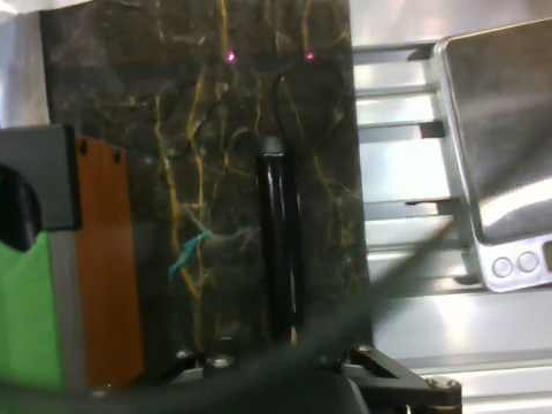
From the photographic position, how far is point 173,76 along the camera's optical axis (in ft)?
0.858

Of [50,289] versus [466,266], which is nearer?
[50,289]

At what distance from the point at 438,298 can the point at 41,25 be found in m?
0.242

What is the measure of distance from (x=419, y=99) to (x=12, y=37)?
190 millimetres

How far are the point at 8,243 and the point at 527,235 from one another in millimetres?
231

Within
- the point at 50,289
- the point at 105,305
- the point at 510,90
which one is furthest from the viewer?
the point at 510,90

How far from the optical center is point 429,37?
0.260 meters

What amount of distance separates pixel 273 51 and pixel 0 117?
0.420 feet

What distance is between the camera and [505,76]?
0.814ft

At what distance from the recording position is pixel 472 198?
250mm

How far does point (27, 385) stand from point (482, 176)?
21.4 cm

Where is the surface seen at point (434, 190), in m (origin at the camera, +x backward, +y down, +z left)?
(-0.261, -0.008, -0.080)

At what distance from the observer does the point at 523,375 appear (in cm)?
26.3

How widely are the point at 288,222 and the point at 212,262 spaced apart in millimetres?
44

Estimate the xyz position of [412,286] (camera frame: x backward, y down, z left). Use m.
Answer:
(-0.262, 0.040, -0.069)

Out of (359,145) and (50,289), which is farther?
(359,145)

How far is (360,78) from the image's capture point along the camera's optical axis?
261mm

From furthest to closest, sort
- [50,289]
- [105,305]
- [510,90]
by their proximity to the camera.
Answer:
[510,90] → [105,305] → [50,289]

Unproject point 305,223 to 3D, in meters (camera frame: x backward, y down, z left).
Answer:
(-0.261, 0.008, -0.015)

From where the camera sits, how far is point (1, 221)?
0.213 metres

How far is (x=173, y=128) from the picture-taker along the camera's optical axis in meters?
0.262

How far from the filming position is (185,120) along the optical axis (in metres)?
0.261
